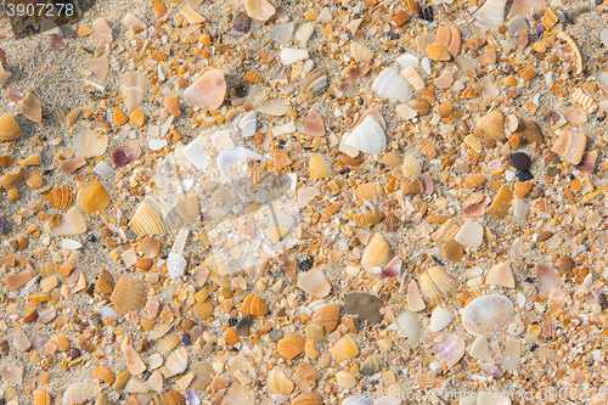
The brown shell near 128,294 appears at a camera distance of 35 cm.
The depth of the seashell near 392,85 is 36 cm.
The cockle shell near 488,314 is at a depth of 34 cm.
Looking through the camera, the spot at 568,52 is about 35 cm away.
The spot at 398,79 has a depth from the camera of 36 cm.
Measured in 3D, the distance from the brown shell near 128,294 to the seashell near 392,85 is 20 cm.
